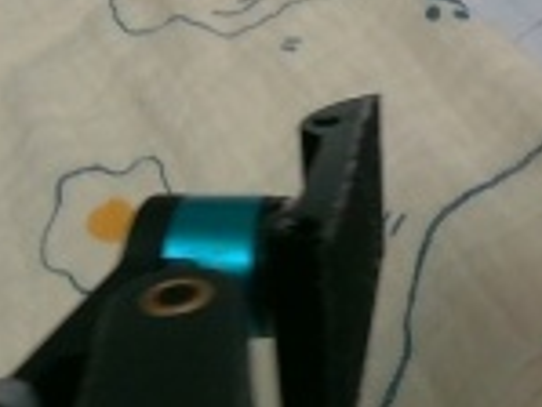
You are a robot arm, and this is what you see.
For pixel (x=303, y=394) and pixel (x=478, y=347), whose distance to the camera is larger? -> pixel (x=478, y=347)
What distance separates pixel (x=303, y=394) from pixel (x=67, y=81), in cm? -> 13.4
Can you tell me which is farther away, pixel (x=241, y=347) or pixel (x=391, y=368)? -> pixel (x=391, y=368)
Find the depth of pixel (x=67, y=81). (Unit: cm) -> 19.3
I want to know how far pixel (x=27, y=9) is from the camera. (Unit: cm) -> 21.2
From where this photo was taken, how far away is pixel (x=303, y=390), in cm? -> 7.7
